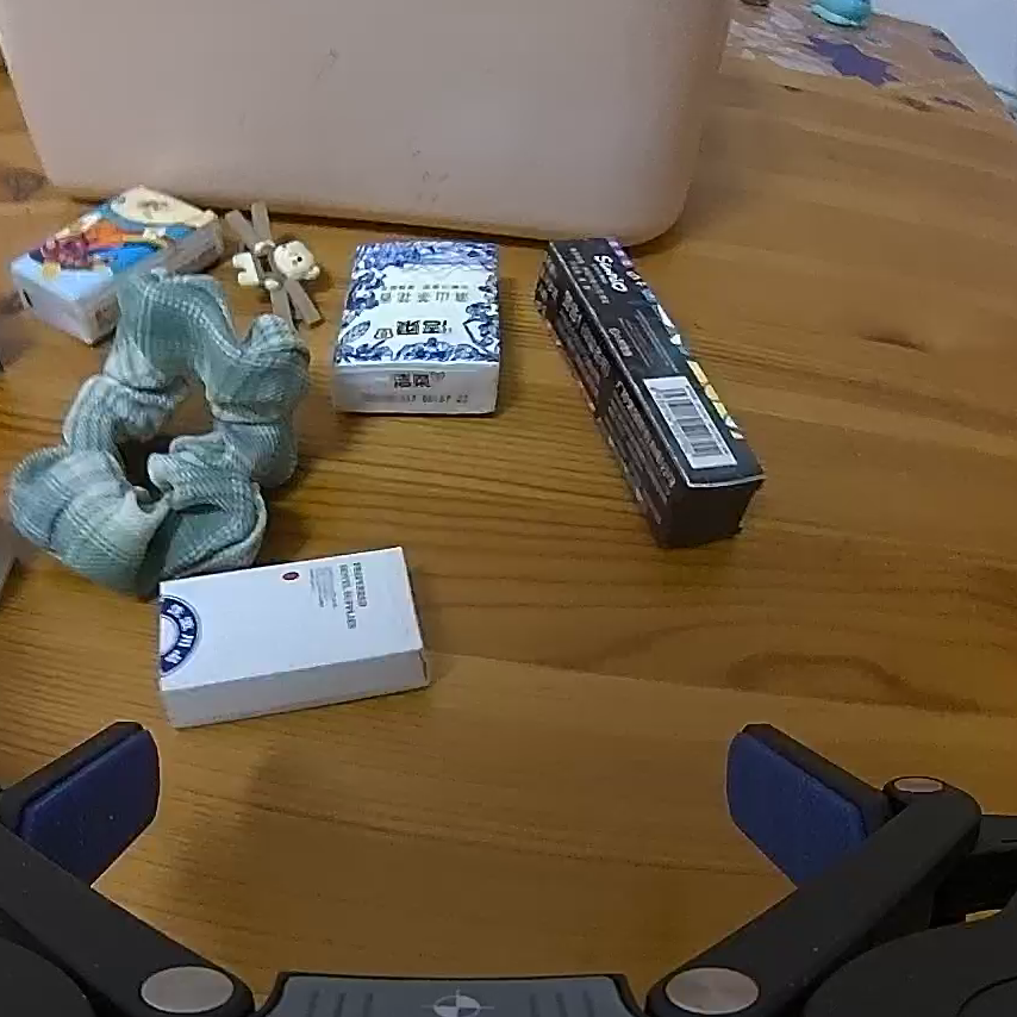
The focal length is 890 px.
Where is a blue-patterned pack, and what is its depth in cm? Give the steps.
Location: (420, 329)
Opposite edges: (338, 327), (501, 327)
Size in the image = 501 - 338 = 163 px
Real size ≈ 4.7 cm
Depth = focal length × real size / size in the image = 890 × 4.7 / 163 = 25.7 cm
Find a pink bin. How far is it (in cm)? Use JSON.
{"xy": [376, 82], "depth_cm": 26.4}
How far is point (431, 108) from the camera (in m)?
0.269
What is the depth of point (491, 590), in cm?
22.1
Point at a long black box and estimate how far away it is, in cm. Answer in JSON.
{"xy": [648, 388], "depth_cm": 23.2}
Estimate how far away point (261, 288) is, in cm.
29.0
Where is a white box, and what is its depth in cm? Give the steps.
Location: (288, 640)
Opposite edges: (158, 659), (419, 615)
Size in the image = √((419 - 158)² + (659 - 615)²) = 265 px
Real size ≈ 5.9 cm
Depth = focal length × real size / size in the image = 890 × 5.9 / 265 = 19.8 cm
